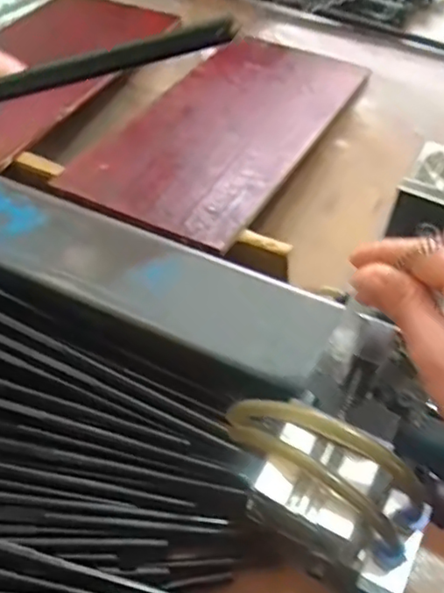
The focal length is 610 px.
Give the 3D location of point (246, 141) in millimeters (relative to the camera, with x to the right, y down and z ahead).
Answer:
(23, -146, 586)

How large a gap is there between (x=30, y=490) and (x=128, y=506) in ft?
0.223

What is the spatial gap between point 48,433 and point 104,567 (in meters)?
0.101

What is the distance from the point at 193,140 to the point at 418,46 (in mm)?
354

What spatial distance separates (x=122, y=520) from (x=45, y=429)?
86mm

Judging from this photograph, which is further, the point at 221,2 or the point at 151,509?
the point at 221,2

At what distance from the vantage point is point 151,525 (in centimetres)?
40.8

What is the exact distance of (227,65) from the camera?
69.0 centimetres

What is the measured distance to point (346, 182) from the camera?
623 mm

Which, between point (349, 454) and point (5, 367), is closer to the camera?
point (349, 454)

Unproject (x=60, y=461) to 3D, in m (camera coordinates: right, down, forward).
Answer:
(-0.114, 0.117, 0.420)

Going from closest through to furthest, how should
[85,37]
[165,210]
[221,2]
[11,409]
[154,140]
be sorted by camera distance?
1. [11,409]
2. [165,210]
3. [154,140]
4. [85,37]
5. [221,2]

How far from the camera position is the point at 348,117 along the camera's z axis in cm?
67.1

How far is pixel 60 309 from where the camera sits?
0.473 m

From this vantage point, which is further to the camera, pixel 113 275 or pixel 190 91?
pixel 190 91

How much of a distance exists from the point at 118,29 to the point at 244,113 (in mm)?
237

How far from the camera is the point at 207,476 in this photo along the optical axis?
0.423 meters

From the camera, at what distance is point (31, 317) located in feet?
1.548

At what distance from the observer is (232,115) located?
2.034 feet

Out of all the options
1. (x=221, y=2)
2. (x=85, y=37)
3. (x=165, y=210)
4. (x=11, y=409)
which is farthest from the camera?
(x=221, y=2)

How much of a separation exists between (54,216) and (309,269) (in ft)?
0.753

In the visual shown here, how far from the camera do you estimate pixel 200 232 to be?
19.18 inches

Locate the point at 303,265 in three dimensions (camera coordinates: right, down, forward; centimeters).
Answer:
(7.5, -2.8, 56.4)
